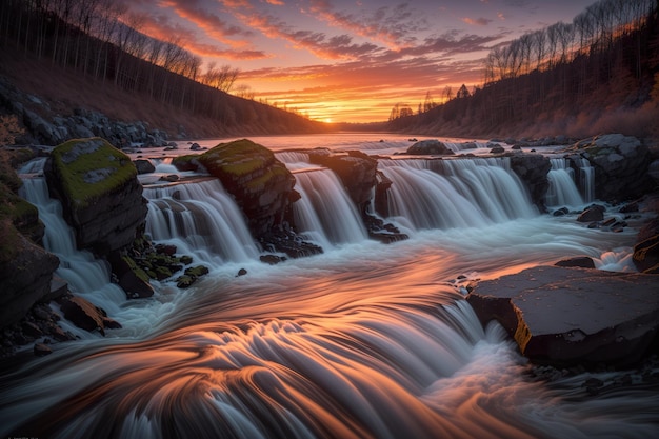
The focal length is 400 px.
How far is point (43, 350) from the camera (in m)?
6.240
